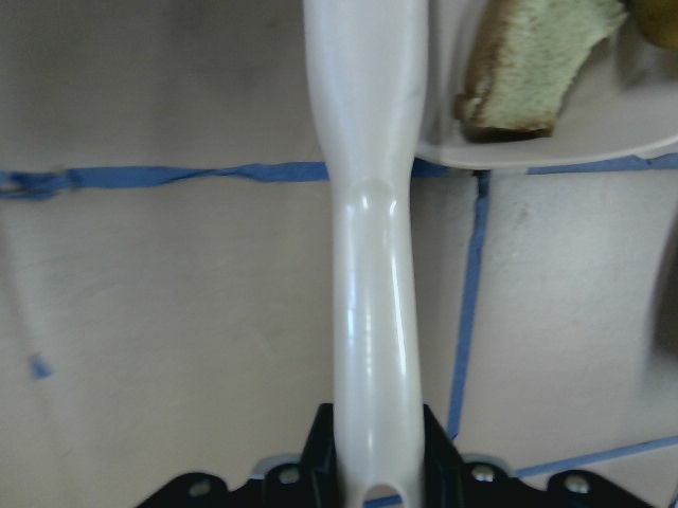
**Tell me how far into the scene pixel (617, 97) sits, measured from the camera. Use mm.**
Somewhere near 275 mm.

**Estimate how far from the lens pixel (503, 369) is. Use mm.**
345 mm, roughly.

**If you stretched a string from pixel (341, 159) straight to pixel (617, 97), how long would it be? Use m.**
I'd say 0.212 m.

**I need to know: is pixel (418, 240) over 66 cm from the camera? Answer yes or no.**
no

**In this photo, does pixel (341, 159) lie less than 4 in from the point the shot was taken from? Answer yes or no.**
no

